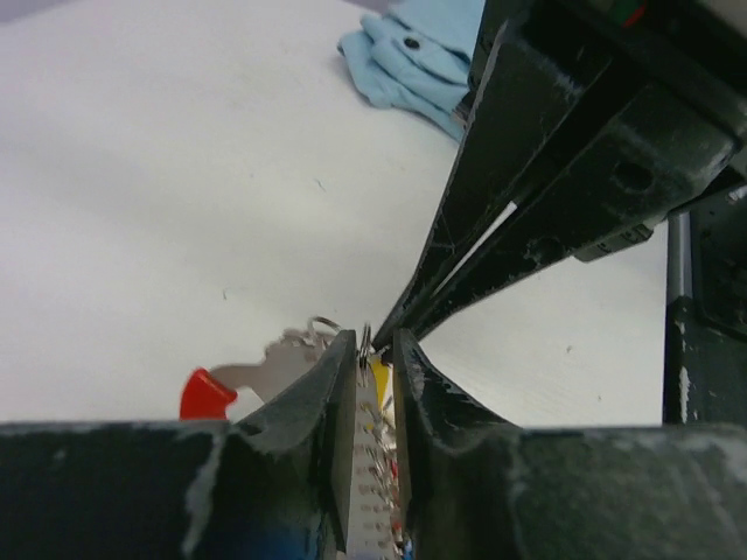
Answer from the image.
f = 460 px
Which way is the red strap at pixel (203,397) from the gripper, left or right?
It's left for the red strap at pixel (203,397).
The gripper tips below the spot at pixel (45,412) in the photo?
No.
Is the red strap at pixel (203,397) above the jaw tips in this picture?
No.
